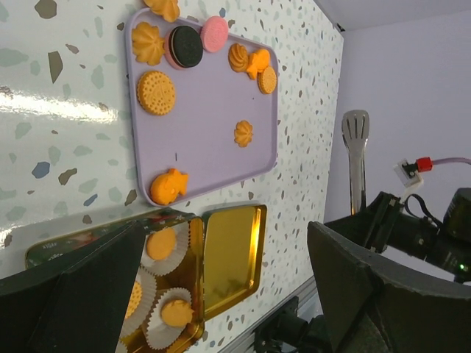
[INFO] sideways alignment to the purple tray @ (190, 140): left 5.7 centimeters
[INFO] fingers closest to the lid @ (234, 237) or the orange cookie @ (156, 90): the orange cookie
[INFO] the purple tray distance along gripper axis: 21.3 centimeters
